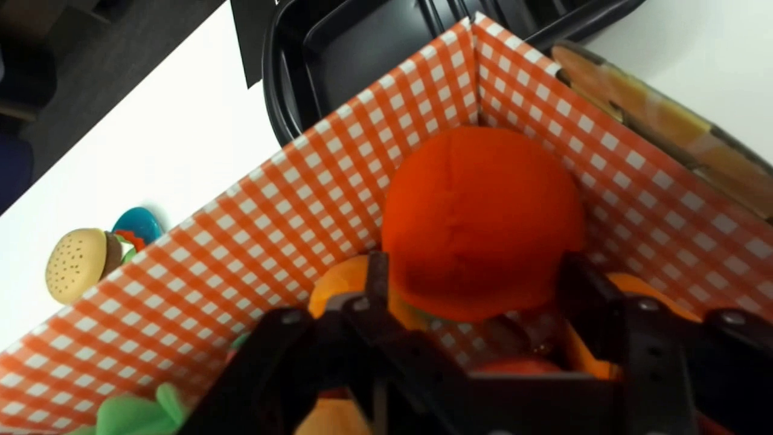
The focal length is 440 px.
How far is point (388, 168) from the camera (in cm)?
19.7
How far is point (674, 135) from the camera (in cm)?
12.6
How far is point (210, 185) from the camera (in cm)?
38.5
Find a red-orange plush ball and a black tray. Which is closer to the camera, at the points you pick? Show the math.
Red-orange plush ball: at (484, 224), depth ≈ 16.1 cm
Black tray: at (336, 43), depth ≈ 33.7 cm
Compare the depths: 16.1 < 33.7
Answer: red-orange plush ball
